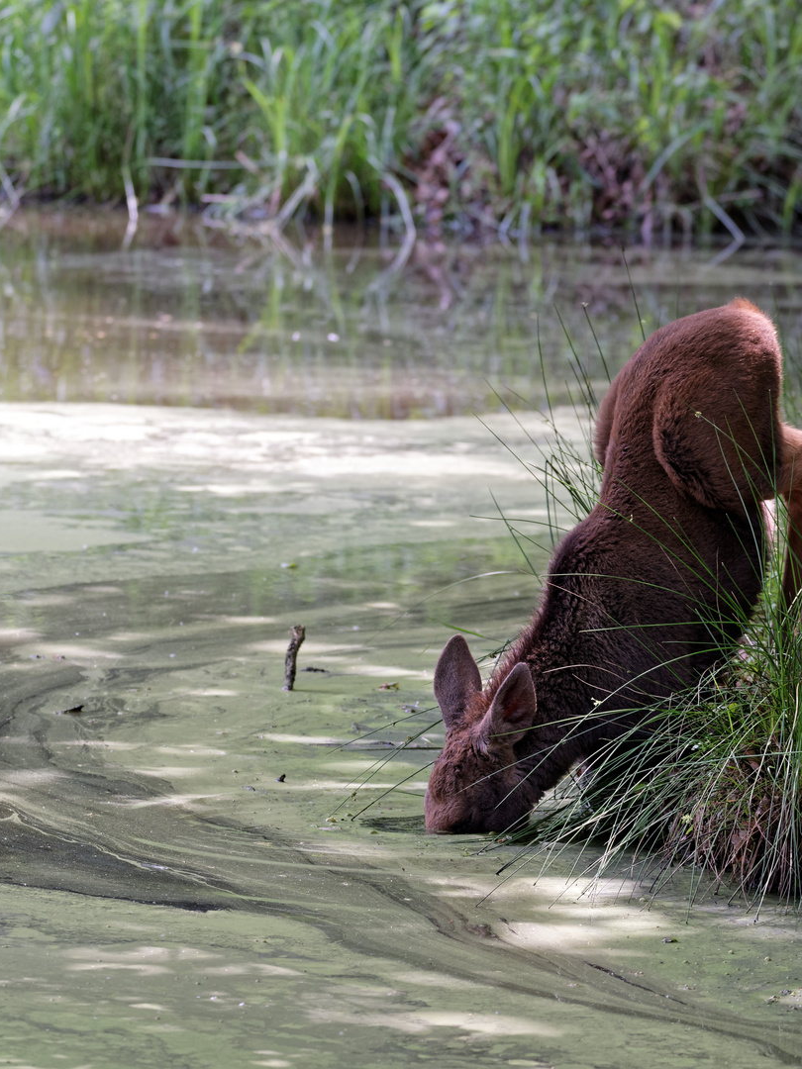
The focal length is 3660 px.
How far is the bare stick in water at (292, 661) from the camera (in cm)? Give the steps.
Edges: (300, 624), (285, 690)
Real size ≈ 18.2 cm
Size in the image = √((300 - 285)² + (690 - 624)²) = 68 px
Depth = focal length × real size / size in the image = 3660 × 18.2 / 68 = 979.6 cm
